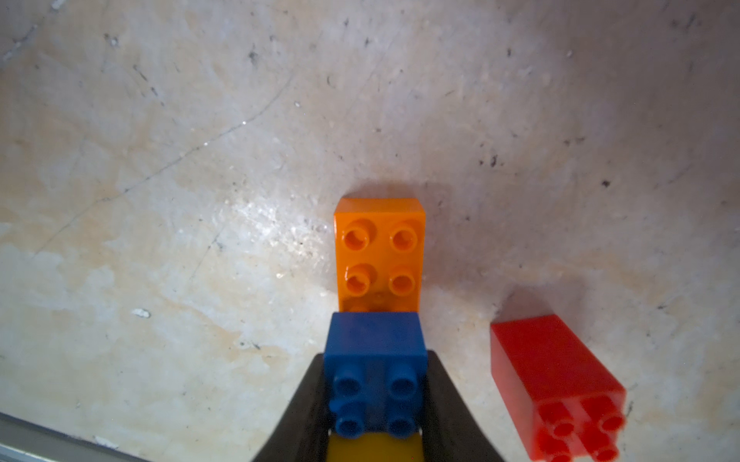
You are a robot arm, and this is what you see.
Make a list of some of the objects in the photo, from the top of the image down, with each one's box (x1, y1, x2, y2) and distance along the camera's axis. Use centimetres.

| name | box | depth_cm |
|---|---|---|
| orange toy brick | [334, 198, 426, 311] | 8.9 |
| red toy brick | [491, 315, 626, 462] | 8.8 |

